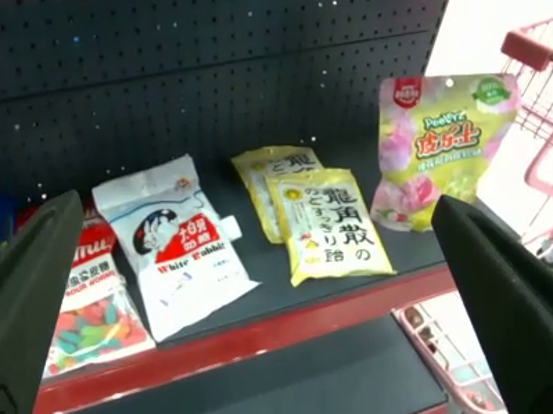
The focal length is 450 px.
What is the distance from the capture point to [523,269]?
107mm

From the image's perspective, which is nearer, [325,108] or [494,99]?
[494,99]

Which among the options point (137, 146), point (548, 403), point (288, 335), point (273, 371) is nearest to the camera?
point (548, 403)

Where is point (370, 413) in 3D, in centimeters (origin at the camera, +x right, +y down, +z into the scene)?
(17.4, 38.9, 85.4)

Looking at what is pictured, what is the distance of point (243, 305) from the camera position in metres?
0.528

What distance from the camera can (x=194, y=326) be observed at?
50.2 cm

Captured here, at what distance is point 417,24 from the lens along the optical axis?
71.0cm

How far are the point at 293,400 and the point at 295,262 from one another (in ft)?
1.361

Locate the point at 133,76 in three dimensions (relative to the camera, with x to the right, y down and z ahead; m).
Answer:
(-0.185, -0.167, 0.574)

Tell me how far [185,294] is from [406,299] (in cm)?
28.8

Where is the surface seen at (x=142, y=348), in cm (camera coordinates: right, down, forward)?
(-14.8, 15.5, 47.5)

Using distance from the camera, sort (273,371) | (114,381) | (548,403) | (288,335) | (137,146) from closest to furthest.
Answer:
(548,403) < (114,381) < (288,335) < (137,146) < (273,371)

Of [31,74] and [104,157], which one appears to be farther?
[104,157]

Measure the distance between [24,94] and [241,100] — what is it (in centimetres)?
29.0

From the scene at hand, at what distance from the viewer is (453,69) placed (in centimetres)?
87.5

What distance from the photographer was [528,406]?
9.3 centimetres

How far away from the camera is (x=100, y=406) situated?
78.8 cm

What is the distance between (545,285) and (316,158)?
2.063 feet

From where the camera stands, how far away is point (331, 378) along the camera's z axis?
2.919ft

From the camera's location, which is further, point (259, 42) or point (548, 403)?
point (259, 42)

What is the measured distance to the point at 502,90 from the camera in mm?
574

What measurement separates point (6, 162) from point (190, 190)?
0.813 feet

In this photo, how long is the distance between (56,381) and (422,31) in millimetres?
690
